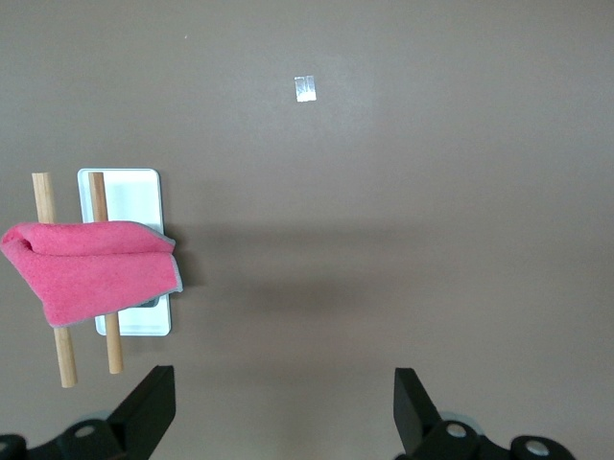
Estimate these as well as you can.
Okay, the spot at pixel <48, 154> versus the spot at pixel <115, 385>: which one's closer to the camera?
Answer: the spot at pixel <48, 154>
Okay, the spot at pixel <111, 338> versus the spot at pixel <503, 395>: which one's closer to the camera?
Answer: the spot at pixel <111, 338>
Is the spot at pixel <132, 17> less than 20cm out from the lens?
Answer: no
Tell me how far into the scene the spot at pixel <195, 66> sits, measured from the camera. I need it in centimeters.
Answer: ~46.9cm
